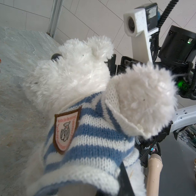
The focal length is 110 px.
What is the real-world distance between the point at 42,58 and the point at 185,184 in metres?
0.798

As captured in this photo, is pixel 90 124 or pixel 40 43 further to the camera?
pixel 40 43

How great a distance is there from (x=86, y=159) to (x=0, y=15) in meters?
0.744

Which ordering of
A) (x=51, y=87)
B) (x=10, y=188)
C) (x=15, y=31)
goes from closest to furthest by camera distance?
(x=51, y=87)
(x=10, y=188)
(x=15, y=31)

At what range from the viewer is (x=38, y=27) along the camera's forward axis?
72.6 centimetres

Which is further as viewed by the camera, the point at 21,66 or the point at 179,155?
the point at 179,155

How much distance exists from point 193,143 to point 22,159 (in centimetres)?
99.6

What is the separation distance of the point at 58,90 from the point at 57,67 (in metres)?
0.031

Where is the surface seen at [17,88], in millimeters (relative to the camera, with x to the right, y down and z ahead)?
(-236, -26, 370)

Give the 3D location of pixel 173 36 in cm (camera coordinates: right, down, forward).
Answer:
(14.5, -11.0, 19.8)

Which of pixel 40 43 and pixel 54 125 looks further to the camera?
pixel 40 43

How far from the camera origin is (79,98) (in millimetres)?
128

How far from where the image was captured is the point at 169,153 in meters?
0.475

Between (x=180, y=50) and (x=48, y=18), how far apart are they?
2.599 ft

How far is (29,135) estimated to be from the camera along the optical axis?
28.7 centimetres

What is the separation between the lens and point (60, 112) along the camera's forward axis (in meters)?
0.125

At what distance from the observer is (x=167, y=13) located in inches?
6.81

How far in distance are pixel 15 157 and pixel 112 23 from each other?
2.255 ft

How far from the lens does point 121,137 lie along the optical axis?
0.067 metres

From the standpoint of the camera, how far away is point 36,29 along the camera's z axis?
0.729m

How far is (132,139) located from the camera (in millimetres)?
71

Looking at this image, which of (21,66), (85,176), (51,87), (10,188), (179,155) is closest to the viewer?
(85,176)

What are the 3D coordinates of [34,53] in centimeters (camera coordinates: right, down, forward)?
(-27.3, -18.4, 54.5)
